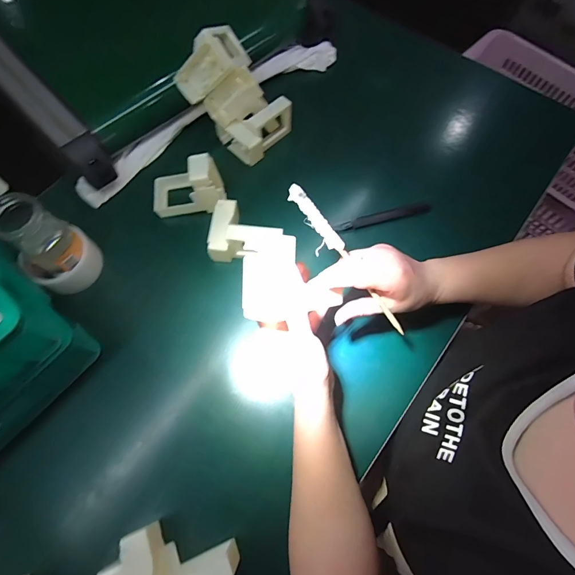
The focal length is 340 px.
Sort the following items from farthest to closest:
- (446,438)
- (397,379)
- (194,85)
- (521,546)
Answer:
(194,85) → (397,379) → (446,438) → (521,546)

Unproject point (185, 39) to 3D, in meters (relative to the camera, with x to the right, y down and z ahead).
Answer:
(-0.259, -0.625, 0.872)

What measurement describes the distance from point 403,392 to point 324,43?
584 millimetres

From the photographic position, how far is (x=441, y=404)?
1.002ft

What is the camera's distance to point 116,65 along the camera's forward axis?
0.97 m

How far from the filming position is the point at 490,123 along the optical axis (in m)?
0.69

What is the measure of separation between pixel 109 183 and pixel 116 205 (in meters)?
0.05

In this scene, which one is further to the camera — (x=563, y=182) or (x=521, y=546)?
(x=563, y=182)

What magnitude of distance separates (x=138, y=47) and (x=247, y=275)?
3.085ft

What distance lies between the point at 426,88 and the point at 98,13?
823 mm

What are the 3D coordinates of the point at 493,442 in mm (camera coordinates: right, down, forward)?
(149, 113, 241)

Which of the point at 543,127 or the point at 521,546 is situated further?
the point at 543,127

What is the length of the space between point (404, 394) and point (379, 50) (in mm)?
642

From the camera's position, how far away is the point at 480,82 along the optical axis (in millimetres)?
630

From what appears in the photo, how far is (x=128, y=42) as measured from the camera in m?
0.92

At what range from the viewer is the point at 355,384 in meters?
0.42

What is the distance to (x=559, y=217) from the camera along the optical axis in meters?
0.73

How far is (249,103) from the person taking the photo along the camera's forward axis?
50.5 centimetres

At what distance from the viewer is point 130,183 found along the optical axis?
1.774ft

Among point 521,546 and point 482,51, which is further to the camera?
point 482,51

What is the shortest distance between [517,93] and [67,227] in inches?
30.13

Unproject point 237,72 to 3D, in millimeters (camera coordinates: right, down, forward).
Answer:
(-70, -301, 483)

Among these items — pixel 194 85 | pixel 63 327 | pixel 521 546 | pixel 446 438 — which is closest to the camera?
pixel 521 546
